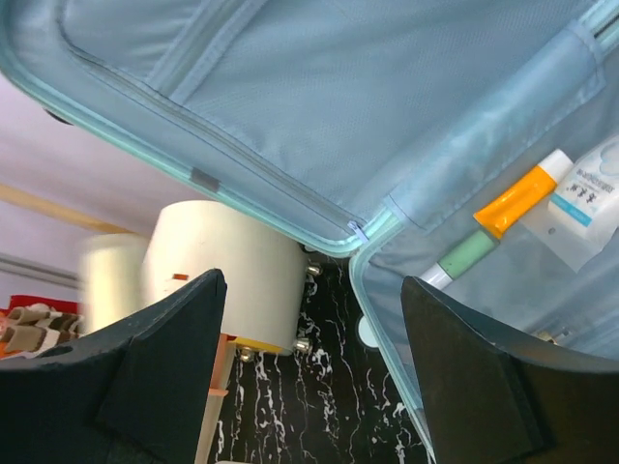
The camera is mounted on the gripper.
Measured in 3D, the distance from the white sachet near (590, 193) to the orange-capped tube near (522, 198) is 69 mm.
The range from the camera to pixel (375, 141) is 413 mm.
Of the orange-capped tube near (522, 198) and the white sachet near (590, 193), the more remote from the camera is the orange-capped tube.
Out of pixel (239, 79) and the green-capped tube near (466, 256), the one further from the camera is the green-capped tube near (466, 256).
